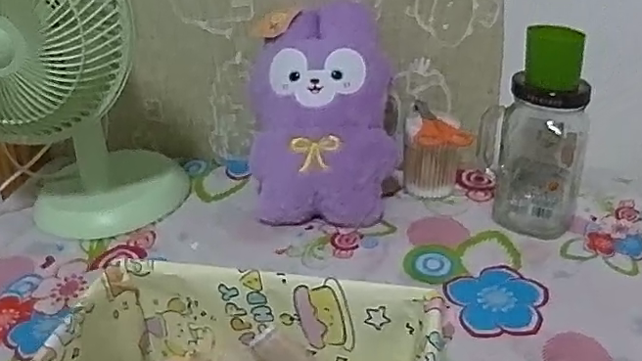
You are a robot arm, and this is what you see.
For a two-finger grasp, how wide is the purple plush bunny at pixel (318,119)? Approximately 0.121 m.
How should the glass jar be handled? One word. Carefully
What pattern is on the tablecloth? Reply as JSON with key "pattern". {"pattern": "floral"}
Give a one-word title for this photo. Tabletop
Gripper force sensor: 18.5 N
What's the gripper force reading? 18.5 N
